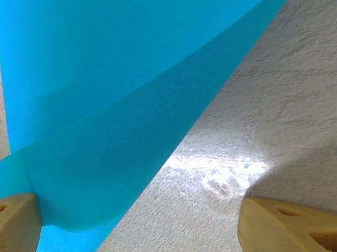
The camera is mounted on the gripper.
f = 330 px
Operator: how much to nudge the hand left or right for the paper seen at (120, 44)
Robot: 0.6 cm left
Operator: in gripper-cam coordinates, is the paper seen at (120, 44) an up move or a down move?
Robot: up
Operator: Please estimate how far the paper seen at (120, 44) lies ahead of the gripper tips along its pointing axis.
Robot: 1.3 cm
